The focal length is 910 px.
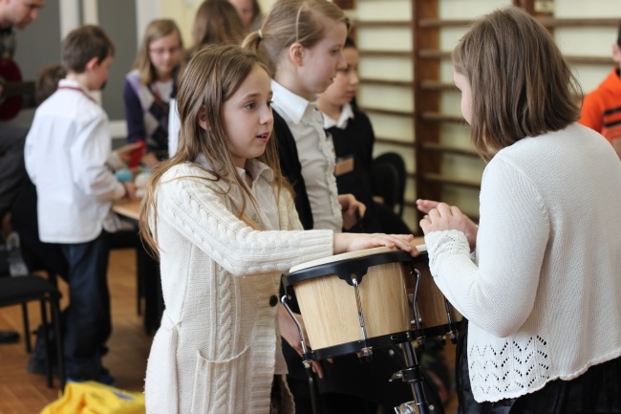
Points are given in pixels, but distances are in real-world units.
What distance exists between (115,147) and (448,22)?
11.4 feet

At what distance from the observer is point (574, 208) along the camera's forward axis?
166 cm

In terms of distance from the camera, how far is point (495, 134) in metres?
1.73

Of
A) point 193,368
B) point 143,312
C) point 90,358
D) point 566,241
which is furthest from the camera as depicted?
point 143,312

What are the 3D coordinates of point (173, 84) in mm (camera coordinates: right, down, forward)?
(-790, -705, 5238)

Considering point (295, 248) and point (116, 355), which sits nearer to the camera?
point (295, 248)

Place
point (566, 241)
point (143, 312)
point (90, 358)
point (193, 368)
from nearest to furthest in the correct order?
point (566, 241) → point (193, 368) → point (90, 358) → point (143, 312)

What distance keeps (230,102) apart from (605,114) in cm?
169

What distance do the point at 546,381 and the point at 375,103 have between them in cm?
481

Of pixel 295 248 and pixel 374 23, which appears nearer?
pixel 295 248

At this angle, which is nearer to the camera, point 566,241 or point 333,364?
point 566,241

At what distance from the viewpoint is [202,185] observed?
2039 millimetres

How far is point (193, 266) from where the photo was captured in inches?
81.9

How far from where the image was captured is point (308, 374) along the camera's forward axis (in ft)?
7.56

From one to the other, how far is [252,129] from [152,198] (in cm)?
28

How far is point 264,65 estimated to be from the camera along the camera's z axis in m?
2.23

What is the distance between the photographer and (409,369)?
1913mm

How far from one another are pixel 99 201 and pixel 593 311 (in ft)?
9.46

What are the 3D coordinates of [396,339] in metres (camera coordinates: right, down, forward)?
(0.17, 0.27, 1.85)

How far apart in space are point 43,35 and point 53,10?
23 centimetres

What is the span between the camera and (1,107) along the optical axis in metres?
4.90

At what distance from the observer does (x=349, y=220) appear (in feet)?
9.41

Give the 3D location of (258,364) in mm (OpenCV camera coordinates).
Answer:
(-123, 374, 2154)
